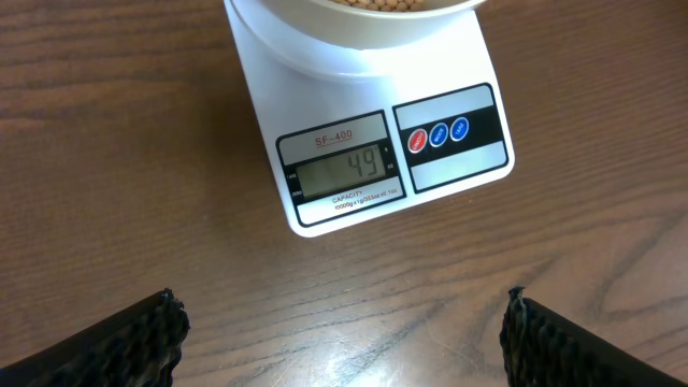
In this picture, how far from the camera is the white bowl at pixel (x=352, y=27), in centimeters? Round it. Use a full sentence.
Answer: In this image, the depth of the white bowl at pixel (x=352, y=27) is roughly 14 cm.
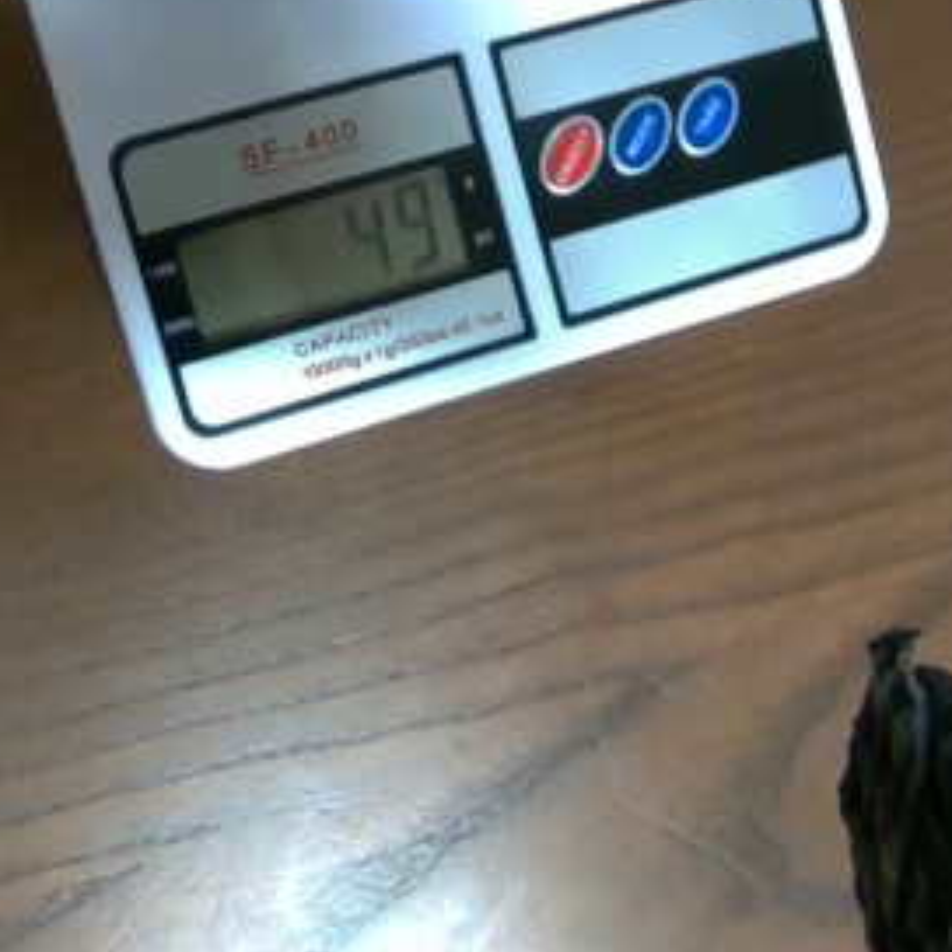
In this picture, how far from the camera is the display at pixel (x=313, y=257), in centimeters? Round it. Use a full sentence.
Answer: In this image, the depth of the display at pixel (x=313, y=257) is roughly 21 cm.
